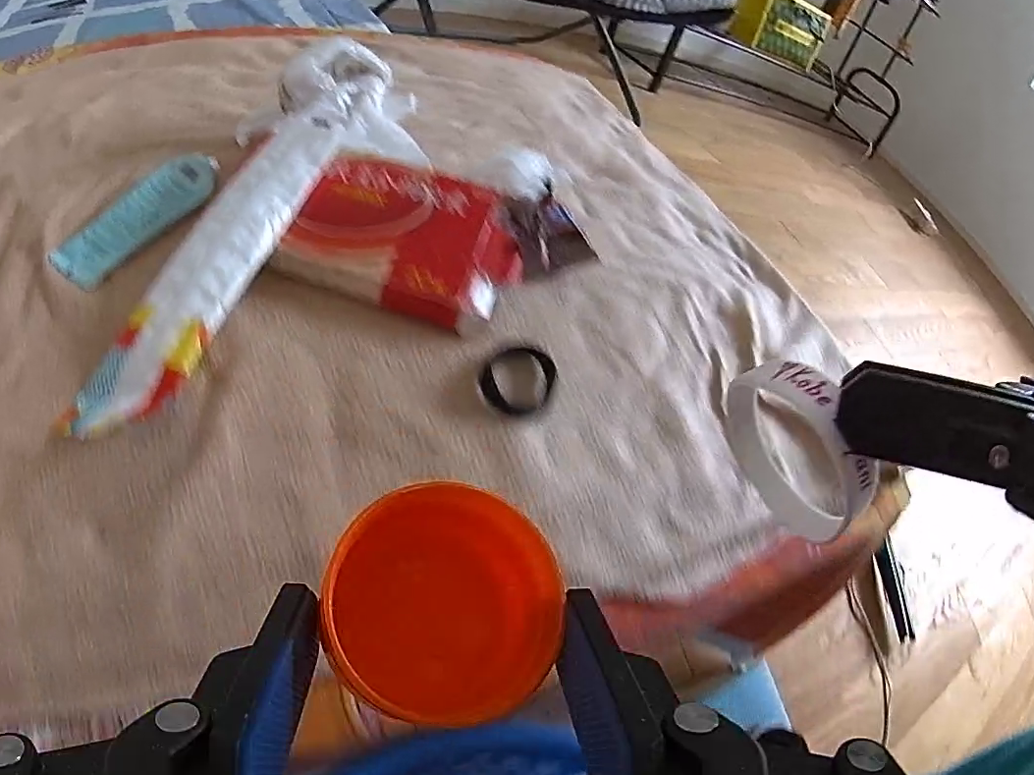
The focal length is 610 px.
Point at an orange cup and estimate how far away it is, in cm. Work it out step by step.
Position in the image: (445, 605)
Edge pixels: (441, 481), (441, 727)
Size in the image = 727 - 481 = 246 px
Actual size ≈ 4.7 cm
Depth = focal length × actual size / size in the image = 610 × 4.7 / 246 = 11.7 cm
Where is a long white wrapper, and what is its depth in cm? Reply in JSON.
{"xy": [234, 242], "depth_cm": 24.7}
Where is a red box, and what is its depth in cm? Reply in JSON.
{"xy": [401, 232], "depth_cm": 27.4}
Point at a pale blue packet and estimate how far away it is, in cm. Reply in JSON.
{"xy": [131, 222], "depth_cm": 26.8}
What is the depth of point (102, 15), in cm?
55.9
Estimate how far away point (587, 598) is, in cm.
10.7
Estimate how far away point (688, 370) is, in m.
0.309
